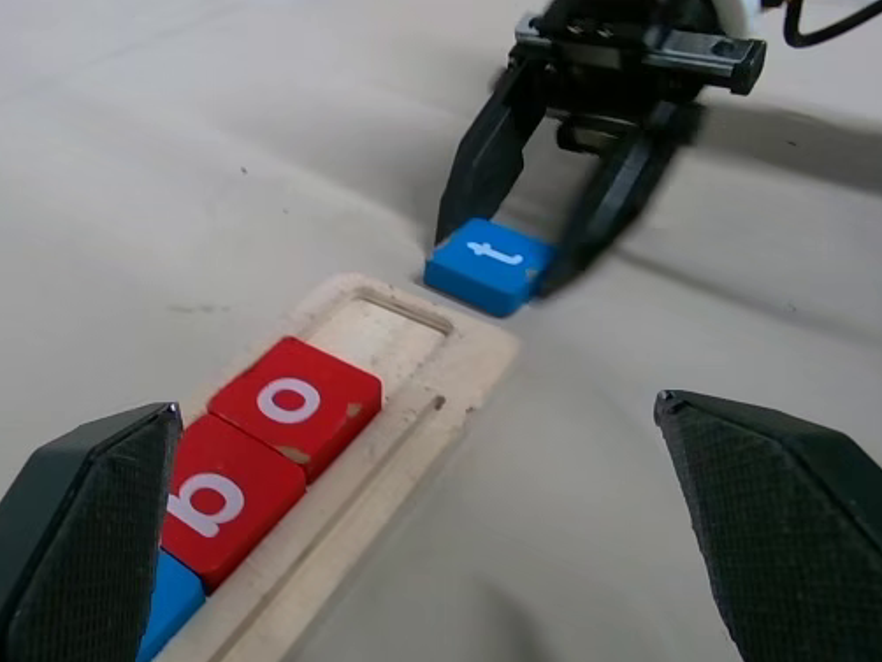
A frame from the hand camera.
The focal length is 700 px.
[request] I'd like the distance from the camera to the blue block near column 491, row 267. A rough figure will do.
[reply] 21 centimetres
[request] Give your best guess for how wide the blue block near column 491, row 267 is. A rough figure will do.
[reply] 3 centimetres
